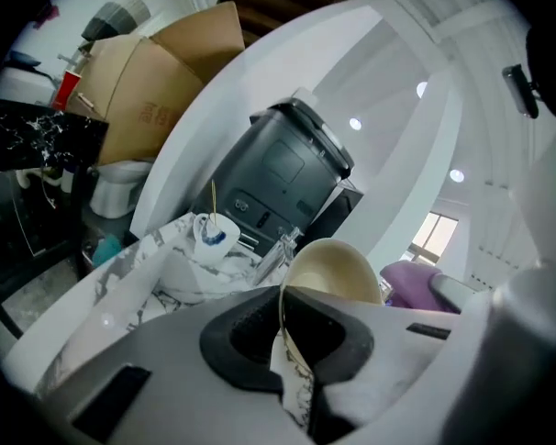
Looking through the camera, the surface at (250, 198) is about 22.2 inches away.
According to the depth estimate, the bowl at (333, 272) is 5.4 inches from the camera.
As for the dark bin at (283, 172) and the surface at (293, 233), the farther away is the dark bin at (283, 172).
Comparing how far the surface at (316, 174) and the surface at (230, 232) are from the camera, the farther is the surface at (316, 174).
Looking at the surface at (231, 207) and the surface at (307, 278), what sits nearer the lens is the surface at (307, 278).
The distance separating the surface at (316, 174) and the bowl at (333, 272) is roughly 21.8 inches.
